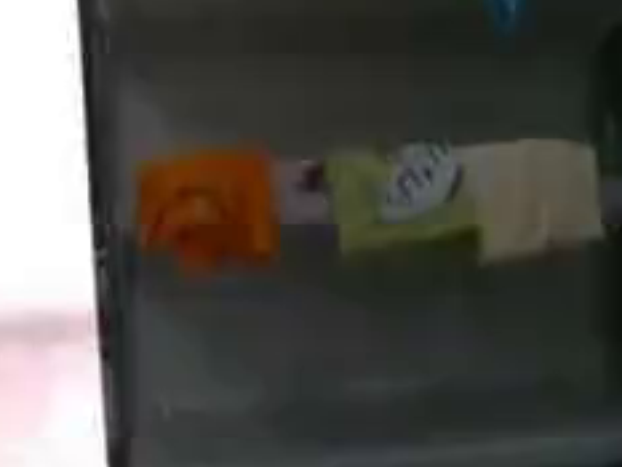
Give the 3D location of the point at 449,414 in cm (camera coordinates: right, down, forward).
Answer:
(22.1, 29.4, 141.8)

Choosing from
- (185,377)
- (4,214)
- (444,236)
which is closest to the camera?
(444,236)

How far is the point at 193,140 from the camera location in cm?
154.7

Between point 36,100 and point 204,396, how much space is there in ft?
2.127

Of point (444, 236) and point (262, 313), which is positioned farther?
point (262, 313)

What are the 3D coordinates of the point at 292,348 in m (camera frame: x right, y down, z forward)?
(-0.035, 0.203, 1.540)

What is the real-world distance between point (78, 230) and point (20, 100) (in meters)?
0.268

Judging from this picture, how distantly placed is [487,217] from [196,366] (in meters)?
0.576

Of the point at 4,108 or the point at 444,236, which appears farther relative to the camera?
the point at 4,108

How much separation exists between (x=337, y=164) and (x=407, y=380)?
1.767 feet

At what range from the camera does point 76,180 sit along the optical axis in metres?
1.667

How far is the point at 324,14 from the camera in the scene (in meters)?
1.457

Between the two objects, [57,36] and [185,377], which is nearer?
[185,377]

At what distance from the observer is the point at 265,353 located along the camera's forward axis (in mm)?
1530

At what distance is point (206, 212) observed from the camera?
1134mm

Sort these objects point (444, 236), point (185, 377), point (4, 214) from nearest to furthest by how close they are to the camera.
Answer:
1. point (444, 236)
2. point (185, 377)
3. point (4, 214)

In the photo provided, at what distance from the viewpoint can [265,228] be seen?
3.785ft

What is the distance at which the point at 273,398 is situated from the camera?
153.2 cm

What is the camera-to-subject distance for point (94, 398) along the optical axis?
1662 millimetres

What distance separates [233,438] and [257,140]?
539 millimetres

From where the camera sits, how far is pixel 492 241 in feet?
3.987

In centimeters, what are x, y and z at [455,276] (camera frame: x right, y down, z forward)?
(25.4, 8.0, 160.7)

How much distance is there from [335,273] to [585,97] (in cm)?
57.6
